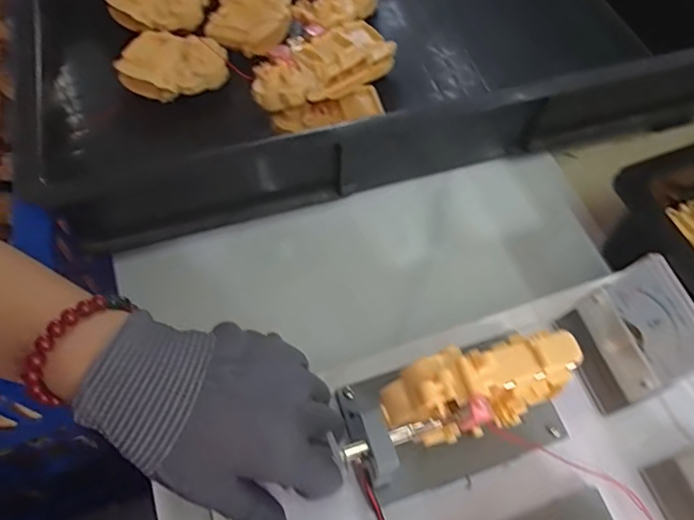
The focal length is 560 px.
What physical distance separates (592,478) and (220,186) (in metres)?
0.316

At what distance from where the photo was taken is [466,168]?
500 mm

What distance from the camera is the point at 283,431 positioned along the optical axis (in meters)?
0.260

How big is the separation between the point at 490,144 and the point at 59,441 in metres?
0.482

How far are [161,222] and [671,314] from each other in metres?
0.355

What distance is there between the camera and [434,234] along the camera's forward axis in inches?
18.43

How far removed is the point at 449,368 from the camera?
0.860ft

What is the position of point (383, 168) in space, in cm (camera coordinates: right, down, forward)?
(3.1, -7.6, 46.2)

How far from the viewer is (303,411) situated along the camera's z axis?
0.271 m

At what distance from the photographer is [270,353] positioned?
0.284 metres

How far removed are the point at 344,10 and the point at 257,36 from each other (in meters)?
0.095

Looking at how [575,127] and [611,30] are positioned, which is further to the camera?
[611,30]

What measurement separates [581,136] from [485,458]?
0.340 m

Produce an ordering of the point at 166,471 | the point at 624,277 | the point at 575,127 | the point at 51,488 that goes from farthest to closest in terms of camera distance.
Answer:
the point at 51,488 > the point at 575,127 > the point at 624,277 > the point at 166,471

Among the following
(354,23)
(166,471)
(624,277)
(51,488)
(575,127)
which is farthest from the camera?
(51,488)

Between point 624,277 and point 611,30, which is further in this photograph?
point 611,30

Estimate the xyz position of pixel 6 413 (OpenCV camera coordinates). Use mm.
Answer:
(-267, 120, 445)

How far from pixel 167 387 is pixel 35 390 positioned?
6.5cm

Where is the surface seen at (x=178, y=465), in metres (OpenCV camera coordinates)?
(-0.076, 0.094, 0.256)

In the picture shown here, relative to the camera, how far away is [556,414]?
32.5cm

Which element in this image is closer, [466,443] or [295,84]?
[466,443]

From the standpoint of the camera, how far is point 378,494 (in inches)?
11.82

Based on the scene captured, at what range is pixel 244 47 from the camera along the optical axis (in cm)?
54.6
